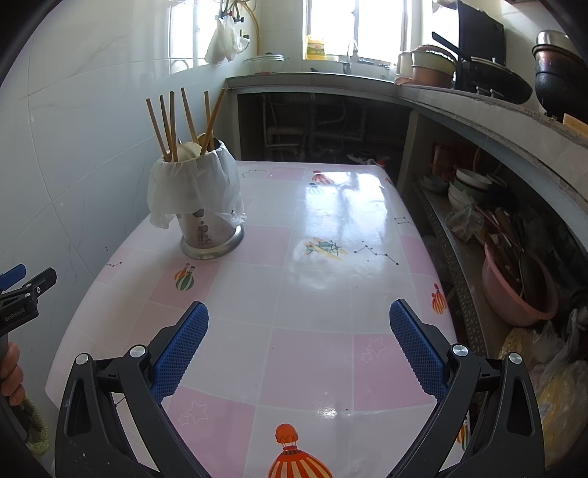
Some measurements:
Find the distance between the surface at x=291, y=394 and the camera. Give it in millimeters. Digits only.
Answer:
197
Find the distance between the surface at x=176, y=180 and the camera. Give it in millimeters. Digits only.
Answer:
253
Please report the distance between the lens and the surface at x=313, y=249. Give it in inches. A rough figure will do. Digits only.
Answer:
14
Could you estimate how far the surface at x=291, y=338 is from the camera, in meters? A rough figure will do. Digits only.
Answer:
0.25
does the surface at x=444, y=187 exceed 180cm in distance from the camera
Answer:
No
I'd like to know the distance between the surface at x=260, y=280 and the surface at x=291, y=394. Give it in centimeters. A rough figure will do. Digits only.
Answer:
17
